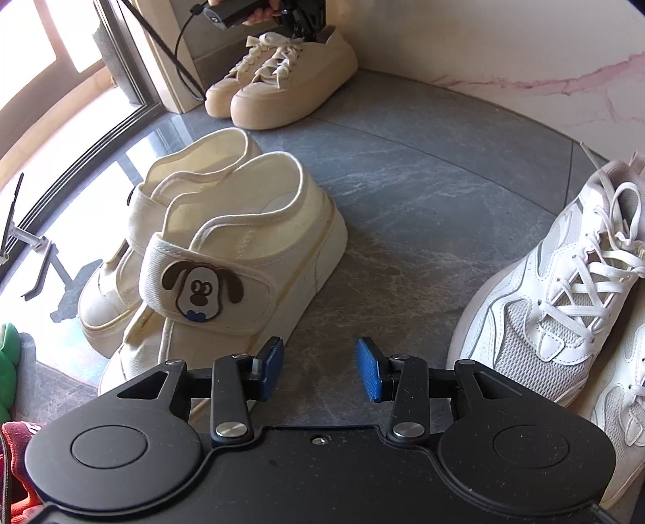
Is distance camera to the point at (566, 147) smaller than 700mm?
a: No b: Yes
b
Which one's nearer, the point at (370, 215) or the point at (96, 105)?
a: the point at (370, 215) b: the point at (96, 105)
a
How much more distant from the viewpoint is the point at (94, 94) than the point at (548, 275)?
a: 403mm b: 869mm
b
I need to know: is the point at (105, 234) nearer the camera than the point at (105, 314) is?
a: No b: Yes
a
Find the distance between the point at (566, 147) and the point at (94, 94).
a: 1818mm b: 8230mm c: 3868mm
a
